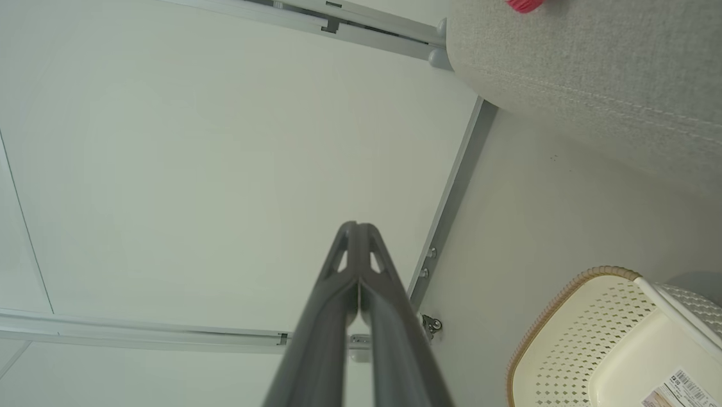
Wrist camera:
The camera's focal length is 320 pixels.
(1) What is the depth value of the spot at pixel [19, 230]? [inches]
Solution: 31.6 in
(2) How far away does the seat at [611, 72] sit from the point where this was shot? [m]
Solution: 0.198 m
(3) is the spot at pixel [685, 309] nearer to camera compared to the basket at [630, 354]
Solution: yes
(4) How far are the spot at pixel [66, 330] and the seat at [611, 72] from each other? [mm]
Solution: 1376 mm
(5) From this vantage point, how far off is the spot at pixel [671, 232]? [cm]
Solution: 43.5 cm
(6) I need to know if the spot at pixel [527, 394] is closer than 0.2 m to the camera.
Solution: no
